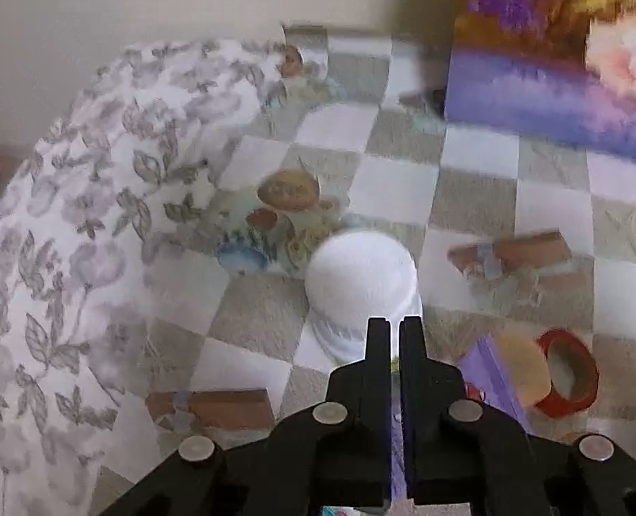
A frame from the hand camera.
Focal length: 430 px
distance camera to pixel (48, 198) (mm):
403
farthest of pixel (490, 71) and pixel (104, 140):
pixel (104, 140)
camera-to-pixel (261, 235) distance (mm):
335
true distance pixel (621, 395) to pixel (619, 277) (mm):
94
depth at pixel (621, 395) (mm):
225
